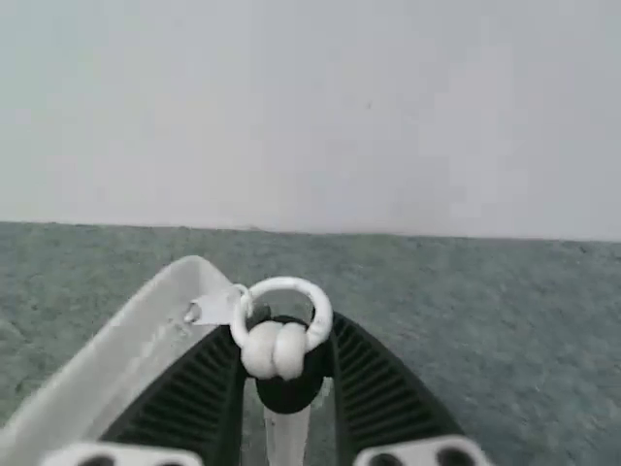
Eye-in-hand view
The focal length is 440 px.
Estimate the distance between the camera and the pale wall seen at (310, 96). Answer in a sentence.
It's about 33.7 centimetres away.
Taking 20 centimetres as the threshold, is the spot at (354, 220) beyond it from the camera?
Yep.
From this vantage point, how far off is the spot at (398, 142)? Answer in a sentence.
It's roughly 36.6 centimetres from the lens.
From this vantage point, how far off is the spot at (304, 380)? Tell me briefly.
11.5 centimetres.
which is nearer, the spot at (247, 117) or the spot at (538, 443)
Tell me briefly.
The spot at (538, 443), it seems.
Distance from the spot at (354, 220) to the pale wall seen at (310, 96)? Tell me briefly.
Straight line: 13.5 centimetres.
